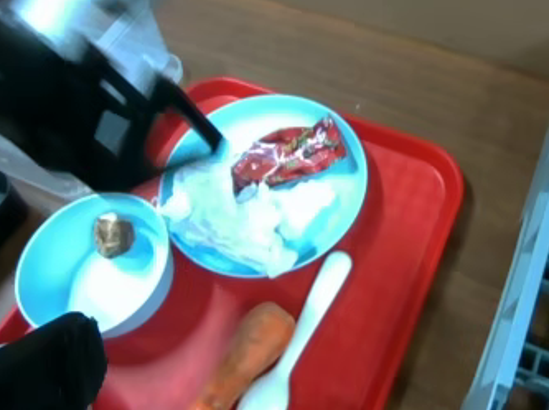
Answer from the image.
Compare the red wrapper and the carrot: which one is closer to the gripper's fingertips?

carrot

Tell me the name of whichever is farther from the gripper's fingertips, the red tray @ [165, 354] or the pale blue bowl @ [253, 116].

pale blue bowl

